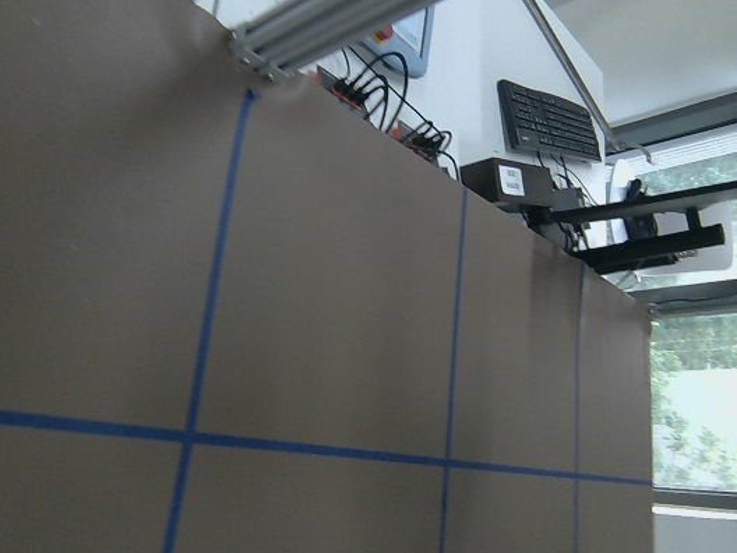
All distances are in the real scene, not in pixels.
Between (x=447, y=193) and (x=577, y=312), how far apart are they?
0.41 metres

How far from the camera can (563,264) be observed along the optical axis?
1130 millimetres

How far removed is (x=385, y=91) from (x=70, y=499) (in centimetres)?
75.5

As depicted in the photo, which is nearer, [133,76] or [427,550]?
[133,76]

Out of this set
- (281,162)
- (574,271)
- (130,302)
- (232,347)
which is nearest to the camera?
(130,302)

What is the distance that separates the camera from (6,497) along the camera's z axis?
46.5 centimetres

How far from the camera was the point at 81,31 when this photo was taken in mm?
534

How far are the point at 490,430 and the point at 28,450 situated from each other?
0.61 m

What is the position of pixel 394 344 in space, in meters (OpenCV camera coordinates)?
(0.031, 0.082, 0.783)

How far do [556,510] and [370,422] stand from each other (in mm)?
465

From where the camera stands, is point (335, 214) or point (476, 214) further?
point (476, 214)

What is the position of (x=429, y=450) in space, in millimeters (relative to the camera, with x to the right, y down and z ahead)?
(76, 218, 810)

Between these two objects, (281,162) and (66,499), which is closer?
(66,499)

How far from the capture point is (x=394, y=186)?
2.662 feet

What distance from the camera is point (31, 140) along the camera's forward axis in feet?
1.64

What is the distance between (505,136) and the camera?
4.713ft

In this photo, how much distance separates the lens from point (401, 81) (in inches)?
43.99

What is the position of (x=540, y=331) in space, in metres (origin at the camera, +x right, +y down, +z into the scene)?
(0.280, 0.090, 1.048)

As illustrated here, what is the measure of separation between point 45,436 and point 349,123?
46.1 centimetres

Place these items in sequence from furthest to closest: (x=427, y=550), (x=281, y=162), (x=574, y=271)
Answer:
(x=574, y=271) > (x=427, y=550) > (x=281, y=162)

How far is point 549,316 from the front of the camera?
1072 mm

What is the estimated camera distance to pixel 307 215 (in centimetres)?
69.8

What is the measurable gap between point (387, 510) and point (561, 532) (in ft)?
1.38
